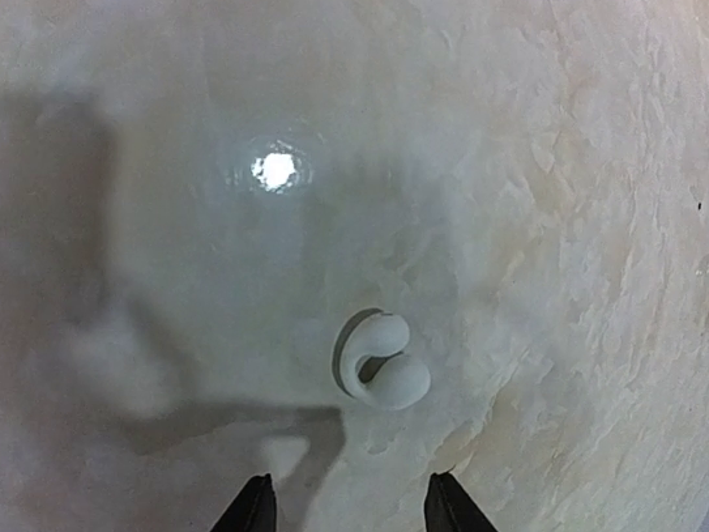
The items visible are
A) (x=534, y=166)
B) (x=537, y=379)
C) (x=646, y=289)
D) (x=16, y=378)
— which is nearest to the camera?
(x=16, y=378)

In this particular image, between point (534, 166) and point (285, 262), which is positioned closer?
point (285, 262)

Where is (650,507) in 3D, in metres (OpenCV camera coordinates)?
(0.236, 0.191, 0.263)

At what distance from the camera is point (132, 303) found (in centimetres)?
9.5

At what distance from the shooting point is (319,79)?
0.340 feet

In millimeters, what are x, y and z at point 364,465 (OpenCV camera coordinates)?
(3, 63, 132)

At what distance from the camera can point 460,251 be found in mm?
131

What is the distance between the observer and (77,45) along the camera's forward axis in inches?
3.09

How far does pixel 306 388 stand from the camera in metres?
0.12

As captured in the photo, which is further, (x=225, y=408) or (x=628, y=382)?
(x=628, y=382)

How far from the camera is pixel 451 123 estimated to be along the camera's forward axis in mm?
121

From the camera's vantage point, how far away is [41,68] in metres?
0.08

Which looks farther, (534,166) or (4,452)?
(534,166)

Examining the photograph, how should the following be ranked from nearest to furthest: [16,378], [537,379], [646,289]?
1. [16,378]
2. [537,379]
3. [646,289]

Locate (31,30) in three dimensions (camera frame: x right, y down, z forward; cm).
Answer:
(-7.3, -5.4, 7.3)

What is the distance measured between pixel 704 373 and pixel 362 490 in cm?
27.5

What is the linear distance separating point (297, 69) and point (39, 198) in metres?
0.07

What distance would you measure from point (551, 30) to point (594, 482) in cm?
22.3

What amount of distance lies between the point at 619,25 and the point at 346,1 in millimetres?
128

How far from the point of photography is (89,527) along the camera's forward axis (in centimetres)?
9.8

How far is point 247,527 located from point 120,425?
50 mm

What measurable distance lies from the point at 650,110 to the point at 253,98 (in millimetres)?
175

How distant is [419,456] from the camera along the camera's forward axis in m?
0.14
